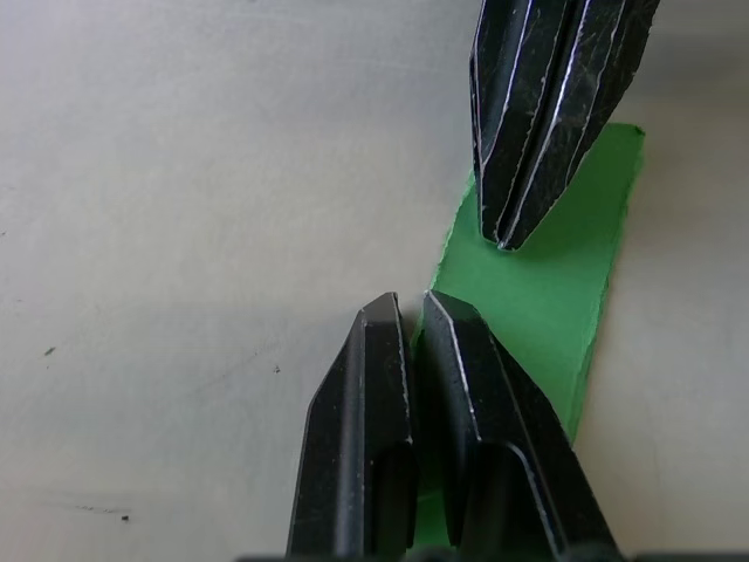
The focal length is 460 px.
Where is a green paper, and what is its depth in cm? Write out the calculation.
Pixel: (540, 295)
Endpoints: (446, 243), (607, 283)
Size in the image = √((607 - 446)² + (283 - 243)²) = 166 px
Physical size ≈ 3.6 cm
Depth = focal length × physical size / size in the image = 460 × 3.6 / 166 = 10.0 cm
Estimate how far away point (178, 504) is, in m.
0.09
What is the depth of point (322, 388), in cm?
7.1
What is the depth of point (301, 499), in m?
0.06
